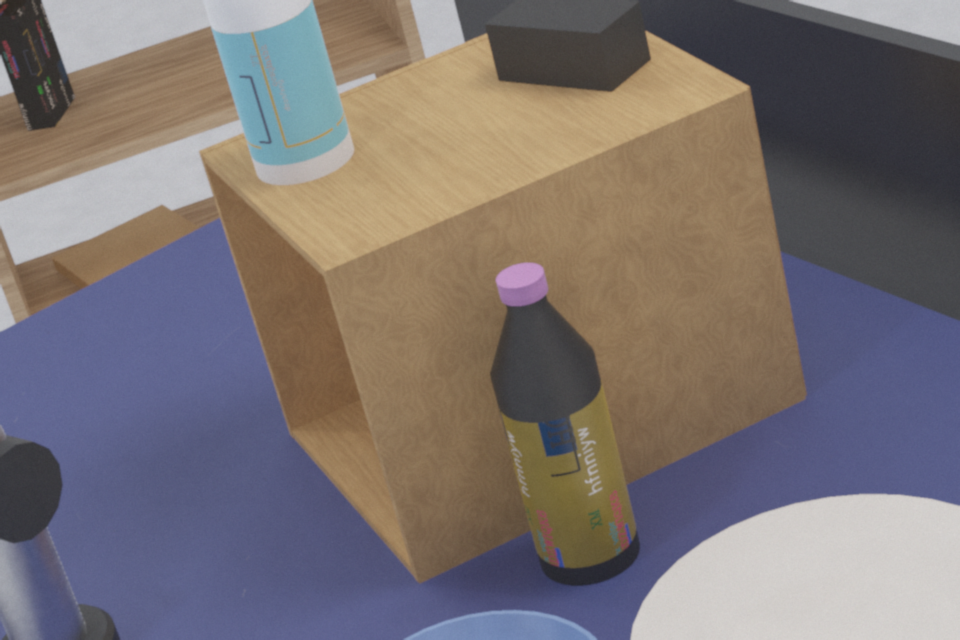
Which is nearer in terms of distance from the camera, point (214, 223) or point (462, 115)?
point (462, 115)

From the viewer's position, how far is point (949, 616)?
4.468 ft

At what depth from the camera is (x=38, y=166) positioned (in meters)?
2.71

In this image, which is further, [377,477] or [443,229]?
[377,477]

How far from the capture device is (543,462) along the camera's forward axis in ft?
4.70

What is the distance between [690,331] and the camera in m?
1.54

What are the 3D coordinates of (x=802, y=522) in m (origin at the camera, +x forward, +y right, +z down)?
(1.449, 0.206, 0.129)

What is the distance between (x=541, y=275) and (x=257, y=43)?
249mm

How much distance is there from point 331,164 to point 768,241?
0.30m

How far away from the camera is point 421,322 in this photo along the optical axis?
1445mm

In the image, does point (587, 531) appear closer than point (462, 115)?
Yes

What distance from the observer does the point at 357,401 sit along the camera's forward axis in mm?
1729

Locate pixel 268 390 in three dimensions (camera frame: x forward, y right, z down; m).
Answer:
(1.789, -0.167, 0.056)

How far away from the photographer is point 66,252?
9.806 feet

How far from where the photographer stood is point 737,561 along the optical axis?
1.44 m

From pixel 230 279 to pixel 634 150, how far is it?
600mm

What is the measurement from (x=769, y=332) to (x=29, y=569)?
20.66 inches
